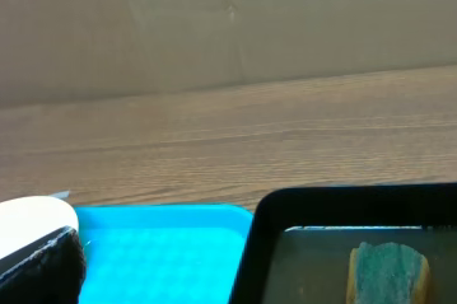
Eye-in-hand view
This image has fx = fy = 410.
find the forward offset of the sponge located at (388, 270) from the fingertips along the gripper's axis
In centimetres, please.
About 12.4 centimetres along the axis.

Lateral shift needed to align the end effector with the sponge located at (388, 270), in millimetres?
Approximately 70 millimetres right.

